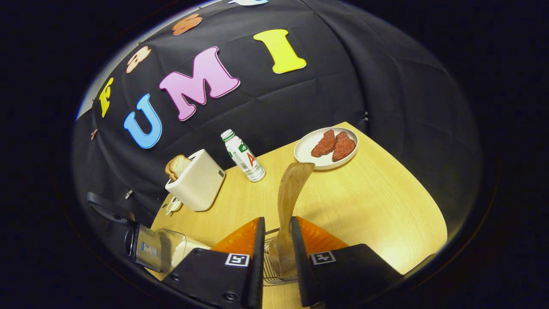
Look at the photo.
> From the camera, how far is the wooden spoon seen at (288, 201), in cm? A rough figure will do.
The depth is 12 cm.
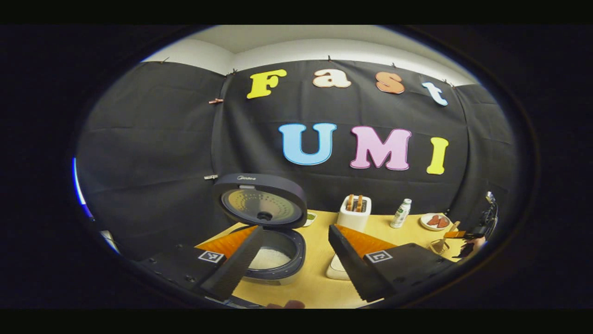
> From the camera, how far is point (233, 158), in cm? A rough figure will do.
The depth is 98 cm.
